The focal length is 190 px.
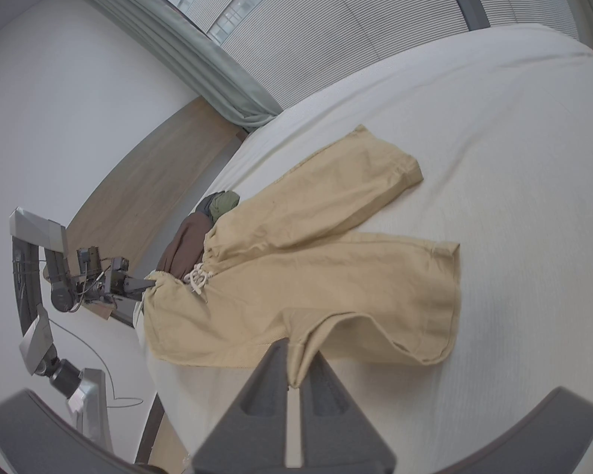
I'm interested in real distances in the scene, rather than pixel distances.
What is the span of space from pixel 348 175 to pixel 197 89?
4.535 ft

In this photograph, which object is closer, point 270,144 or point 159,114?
point 270,144

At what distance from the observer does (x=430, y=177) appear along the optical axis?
0.650 feet

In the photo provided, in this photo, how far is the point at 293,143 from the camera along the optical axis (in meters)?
0.57

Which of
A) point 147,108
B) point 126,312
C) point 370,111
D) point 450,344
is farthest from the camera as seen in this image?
point 147,108

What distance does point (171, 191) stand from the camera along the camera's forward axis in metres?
0.93

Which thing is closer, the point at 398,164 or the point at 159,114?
the point at 398,164

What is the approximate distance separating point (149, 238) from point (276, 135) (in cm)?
80.0

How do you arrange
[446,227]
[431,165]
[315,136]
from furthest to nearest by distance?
[315,136], [431,165], [446,227]

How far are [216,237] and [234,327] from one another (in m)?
0.23

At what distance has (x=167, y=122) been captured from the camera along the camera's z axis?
0.93 metres

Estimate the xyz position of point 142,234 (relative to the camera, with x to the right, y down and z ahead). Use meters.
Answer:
(-0.774, -0.016, 0.809)

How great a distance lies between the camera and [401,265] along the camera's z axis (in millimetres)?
163

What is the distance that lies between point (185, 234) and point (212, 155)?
2.583 ft

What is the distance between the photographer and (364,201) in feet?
0.74

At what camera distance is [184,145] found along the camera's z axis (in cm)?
100.2

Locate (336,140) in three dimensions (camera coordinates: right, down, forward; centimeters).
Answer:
(8.9, -21.7, 40.2)

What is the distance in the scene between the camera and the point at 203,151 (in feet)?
3.56

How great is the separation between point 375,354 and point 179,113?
4.793ft

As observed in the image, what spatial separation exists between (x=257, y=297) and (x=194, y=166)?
1.09m

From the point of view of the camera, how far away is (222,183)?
2.823 feet

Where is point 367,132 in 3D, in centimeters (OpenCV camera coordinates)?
(13.8, -20.0, 33.4)
